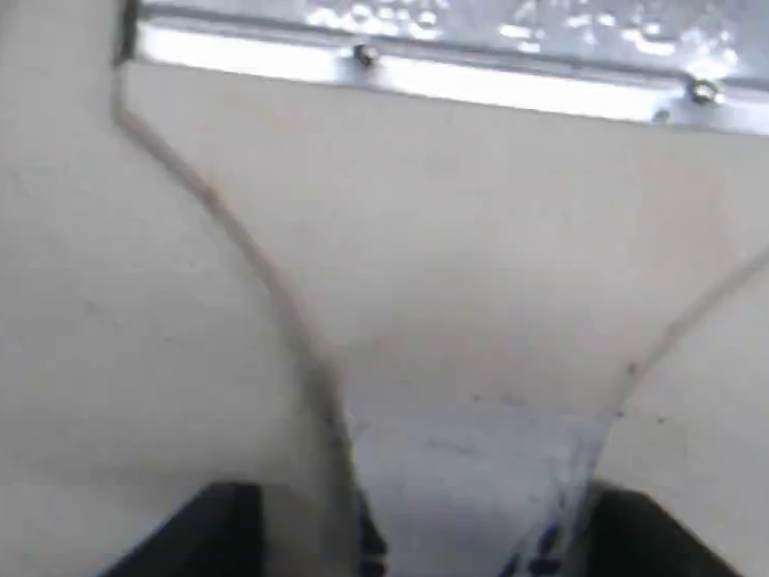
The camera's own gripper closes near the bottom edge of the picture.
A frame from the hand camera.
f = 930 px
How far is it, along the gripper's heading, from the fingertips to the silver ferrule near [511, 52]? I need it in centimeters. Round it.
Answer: Moving straight along its axis, the tool tip reaches the level of the silver ferrule near [511, 52] after 2 cm.
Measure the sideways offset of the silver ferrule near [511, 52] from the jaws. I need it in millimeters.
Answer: Seen from the wrist camera, the silver ferrule near [511, 52] is offset from the fingertips by 11 mm to the right.
